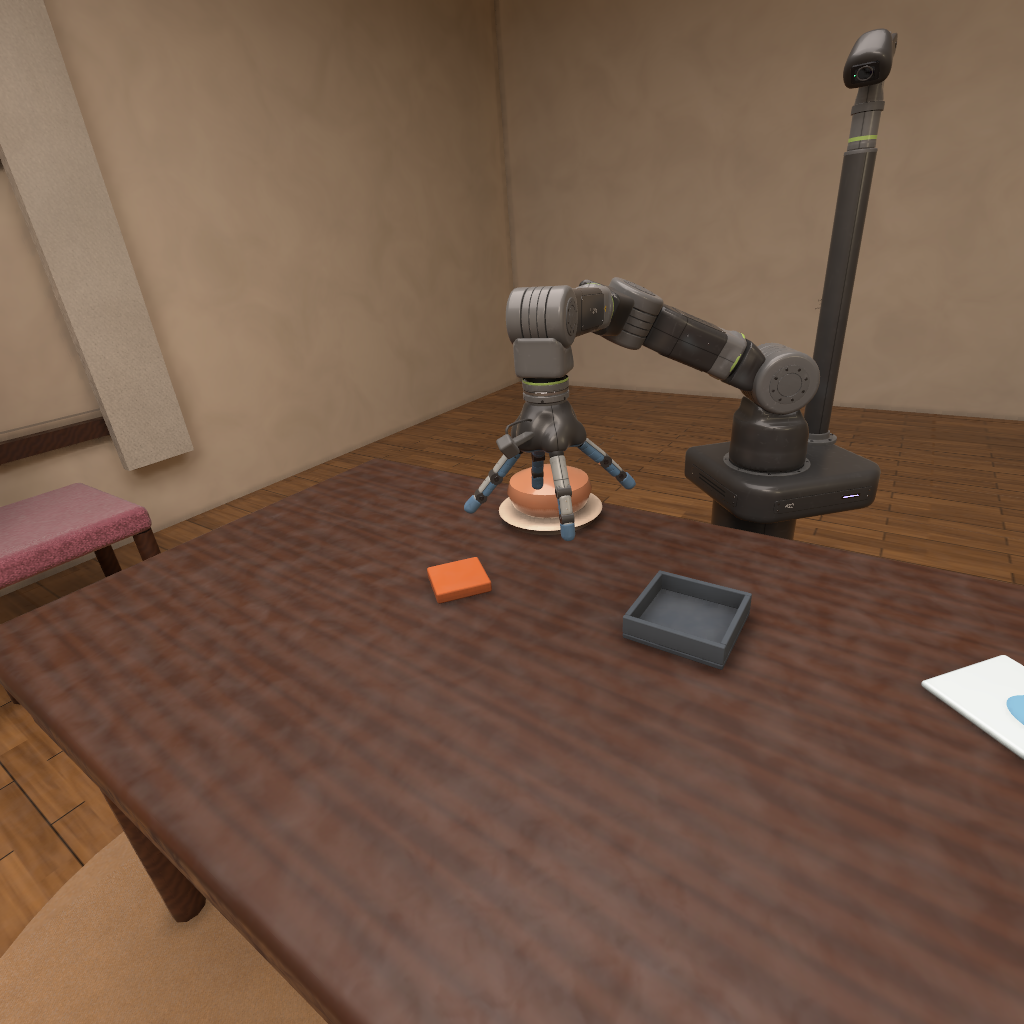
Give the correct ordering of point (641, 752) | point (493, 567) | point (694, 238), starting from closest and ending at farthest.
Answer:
point (641, 752) → point (493, 567) → point (694, 238)

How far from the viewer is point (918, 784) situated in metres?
0.552

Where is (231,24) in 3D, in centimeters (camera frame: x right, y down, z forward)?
(-144.7, -251.5, 291.6)

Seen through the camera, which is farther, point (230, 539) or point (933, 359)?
point (933, 359)

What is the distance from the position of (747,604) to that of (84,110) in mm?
3384

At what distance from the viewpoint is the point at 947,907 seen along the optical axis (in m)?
0.454

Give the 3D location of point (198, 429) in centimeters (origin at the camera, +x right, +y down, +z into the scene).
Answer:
(-175.5, -46.2, 316.4)

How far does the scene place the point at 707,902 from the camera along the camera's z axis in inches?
18.52

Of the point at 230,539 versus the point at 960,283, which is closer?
the point at 230,539

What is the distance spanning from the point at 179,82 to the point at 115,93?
1.091ft

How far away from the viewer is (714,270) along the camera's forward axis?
14.095ft

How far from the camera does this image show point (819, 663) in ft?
2.334

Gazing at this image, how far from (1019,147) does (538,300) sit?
4.184 meters

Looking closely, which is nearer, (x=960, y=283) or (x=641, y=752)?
(x=641, y=752)

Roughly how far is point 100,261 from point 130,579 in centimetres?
226.8

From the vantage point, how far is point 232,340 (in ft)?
10.590

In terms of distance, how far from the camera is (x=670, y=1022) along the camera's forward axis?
15.80 inches

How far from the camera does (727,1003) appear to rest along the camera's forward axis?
0.409 metres

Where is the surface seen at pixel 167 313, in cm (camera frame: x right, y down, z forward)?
(-178.2, -102.7, 292.4)

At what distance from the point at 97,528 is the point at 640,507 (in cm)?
231.5

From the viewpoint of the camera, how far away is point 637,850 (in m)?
0.514

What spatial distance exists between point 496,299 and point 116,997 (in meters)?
5.003

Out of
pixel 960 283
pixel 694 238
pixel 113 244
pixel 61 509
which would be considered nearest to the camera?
pixel 61 509
